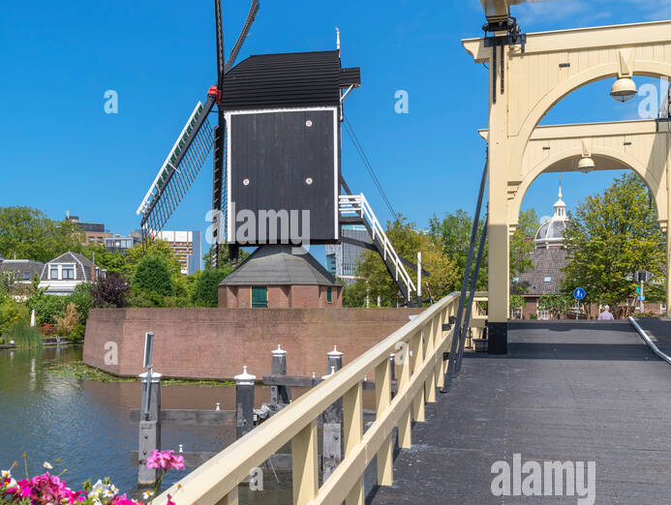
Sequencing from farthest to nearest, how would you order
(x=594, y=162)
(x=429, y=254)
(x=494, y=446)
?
(x=429, y=254) → (x=594, y=162) → (x=494, y=446)

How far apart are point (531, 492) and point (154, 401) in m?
12.2

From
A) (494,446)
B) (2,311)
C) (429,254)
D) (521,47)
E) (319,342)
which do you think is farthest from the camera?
(2,311)

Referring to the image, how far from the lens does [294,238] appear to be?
33460mm

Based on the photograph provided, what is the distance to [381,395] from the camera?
5.16 m

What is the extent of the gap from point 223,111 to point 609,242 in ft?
64.4

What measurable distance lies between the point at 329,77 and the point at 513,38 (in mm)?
22667

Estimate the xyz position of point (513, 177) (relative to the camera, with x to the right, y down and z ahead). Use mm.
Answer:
(2840, -1206, 11933)

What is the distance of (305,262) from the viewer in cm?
3411

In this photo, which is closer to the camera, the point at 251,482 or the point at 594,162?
the point at 251,482

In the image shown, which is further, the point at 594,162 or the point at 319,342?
the point at 319,342

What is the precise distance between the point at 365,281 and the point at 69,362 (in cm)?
1862

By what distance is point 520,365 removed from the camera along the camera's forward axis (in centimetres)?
1082

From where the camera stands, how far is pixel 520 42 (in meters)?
12.0

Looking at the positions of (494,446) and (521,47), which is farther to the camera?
(521,47)

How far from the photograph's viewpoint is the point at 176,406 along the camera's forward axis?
90.4 ft

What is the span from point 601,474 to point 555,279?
70.8m

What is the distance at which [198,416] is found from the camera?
53.9 ft

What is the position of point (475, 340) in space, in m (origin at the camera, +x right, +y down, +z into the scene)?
(2.70, 1.72, 14.23)

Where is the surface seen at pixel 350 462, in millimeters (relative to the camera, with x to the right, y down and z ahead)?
(77, 1152, 3875)

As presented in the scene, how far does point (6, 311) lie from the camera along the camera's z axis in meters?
56.4

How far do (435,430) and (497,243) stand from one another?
5.97 metres

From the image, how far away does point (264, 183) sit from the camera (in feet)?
110
